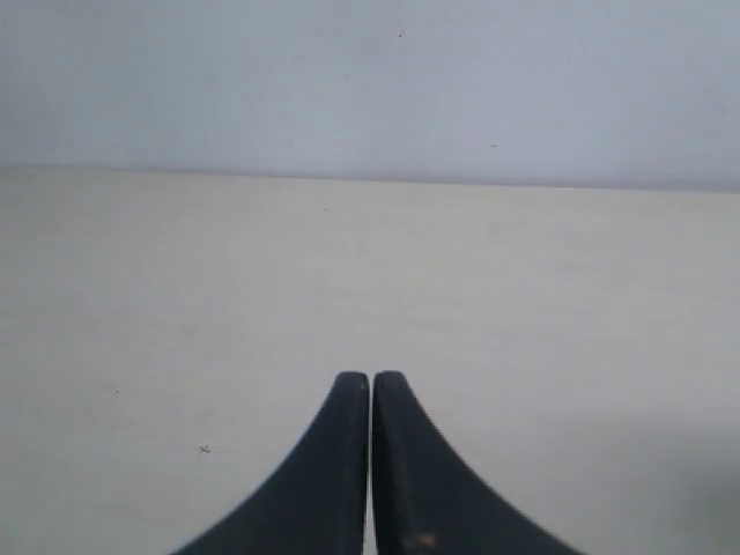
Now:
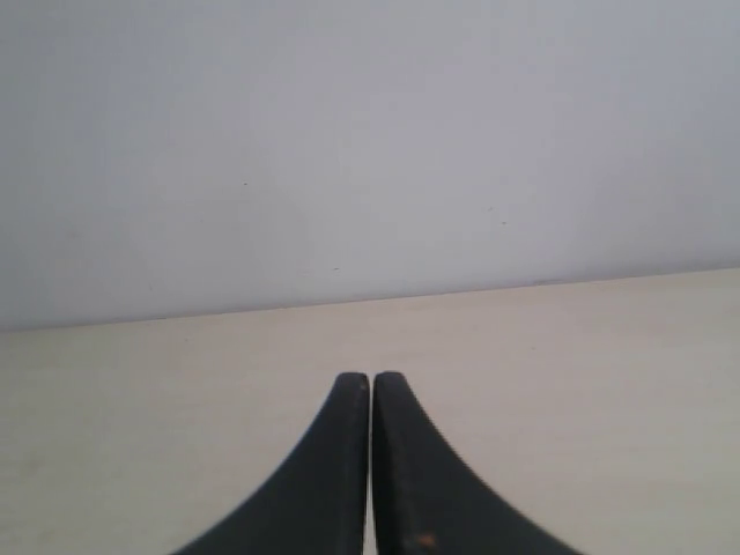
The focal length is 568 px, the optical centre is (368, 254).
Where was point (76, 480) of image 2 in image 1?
[229, 358]
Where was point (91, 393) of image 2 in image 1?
[237, 260]
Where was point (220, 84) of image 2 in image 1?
out of view
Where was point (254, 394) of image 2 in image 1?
[398, 291]
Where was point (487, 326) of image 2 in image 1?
[673, 246]
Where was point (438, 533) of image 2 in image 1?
on the gripper
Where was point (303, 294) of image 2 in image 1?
[450, 171]
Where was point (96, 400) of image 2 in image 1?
[242, 269]
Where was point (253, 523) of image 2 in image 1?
on the gripper
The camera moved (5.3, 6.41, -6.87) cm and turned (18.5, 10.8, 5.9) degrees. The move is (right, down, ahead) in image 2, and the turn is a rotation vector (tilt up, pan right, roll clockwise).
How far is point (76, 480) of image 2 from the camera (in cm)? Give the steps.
Match in image 1: (229, 358)
Lens distortion: small
Corrected for the turn = (229, 358) rotated by (-18.5, -10.8, -5.9) degrees = (105, 608)
Parallax in y = 608 - 480 = 128 px
Pixels from centre = 608 - 254 = 354 px
Depth = (focal length * move down - pixels from centre * move ahead) / parallax = (568 * 6.41 - 354 * (-6.87)) / 128 = (3640.88 - (-2431.98)) / 128 = 6072.86 / 128 = 47.4 cm
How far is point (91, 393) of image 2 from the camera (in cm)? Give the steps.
Match in image 1: (237, 260)
Lens distortion: small
Corrected for the turn = (237, 260) rotated by (-18.5, -10.8, -5.9) degrees = (116, 480)
Parallax in y = 480 - 393 = 87 px
Pixels from centre = 480 - 254 = 226 px
Depth = (focal length * move down - pixels from centre * move ahead) / parallax = (568 * 6.41 - 226 * (-6.87)) / 87 = (3640.88 - (-1552.62)) / 87 = 5193.5 / 87 = 59.7 cm
